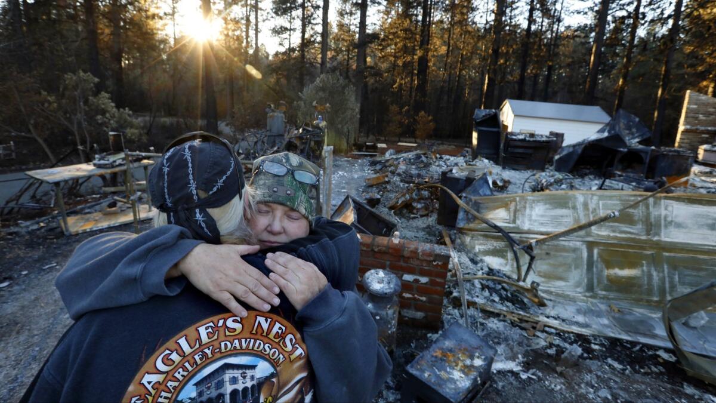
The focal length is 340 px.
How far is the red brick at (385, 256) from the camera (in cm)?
345.7
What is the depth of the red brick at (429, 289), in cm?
343.6
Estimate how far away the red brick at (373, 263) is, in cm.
352.7
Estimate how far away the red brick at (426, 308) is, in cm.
351.6
